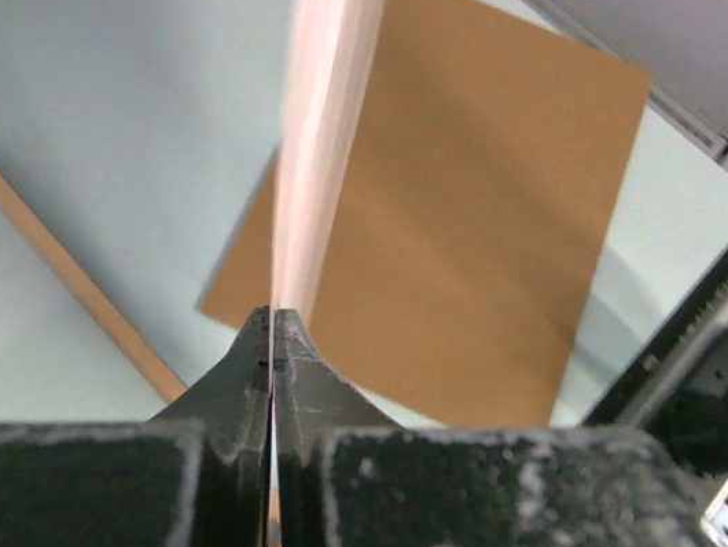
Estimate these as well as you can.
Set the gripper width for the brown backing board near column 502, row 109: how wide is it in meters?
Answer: 0.240
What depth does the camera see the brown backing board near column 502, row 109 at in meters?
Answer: 0.569
